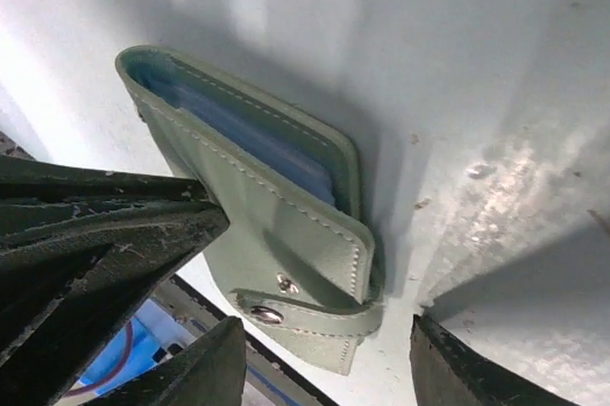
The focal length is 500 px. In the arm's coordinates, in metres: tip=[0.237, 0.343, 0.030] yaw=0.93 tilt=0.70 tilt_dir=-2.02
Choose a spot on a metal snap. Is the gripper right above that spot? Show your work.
Metal snap: pixel (262, 314)
Spot straight below the gripper: (328, 322)
Offset right in the picture ~ -0.027 m
Offset up in the picture ~ -0.027 m
Picture right, in the arm's axes = (cos(yaw), sin(yaw)) = (cos(0.93), sin(0.93)) = (0.598, 0.802)
Picture up, in the arm's axes = (-sin(yaw), cos(yaw)) = (-0.802, 0.598)
Move = offset right * picture right + offset up * picture up = -0.027 * (0.598, 0.802) + (-0.027) * (-0.802, 0.598) = (0.006, -0.038) m
New position = tip + move = (0.237, 0.343) + (0.006, -0.038) = (0.243, 0.305) m
Distance to move = sqrt(0.006**2 + (-0.038)**2) = 0.038 m
Lined up (within 0.02 m)? 0.038 >= 0.02, so no
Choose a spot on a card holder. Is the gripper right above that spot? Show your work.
Card holder: pixel (272, 161)
Spot straight below the gripper: (328, 322)
Offset right in the picture ~ -0.021 m
Offset up in the picture ~ 0.049 m
Picture right, in the arm's axes = (cos(yaw), sin(yaw)) = (cos(0.93), sin(0.93)) = (0.598, 0.802)
Picture up, in the arm's axes = (-sin(yaw), cos(yaw)) = (-0.802, 0.598)
Move = offset right * picture right + offset up * picture up = -0.021 * (0.598, 0.802) + 0.049 * (-0.802, 0.598) = (-0.052, 0.012) m
New position = tip + move = (0.237, 0.343) + (-0.052, 0.012) = (0.185, 0.355) m
Distance to move = sqrt((-0.052)**2 + 0.012**2) = 0.053 m
Lined up (within 0.02 m)? 0.053 >= 0.02, so no
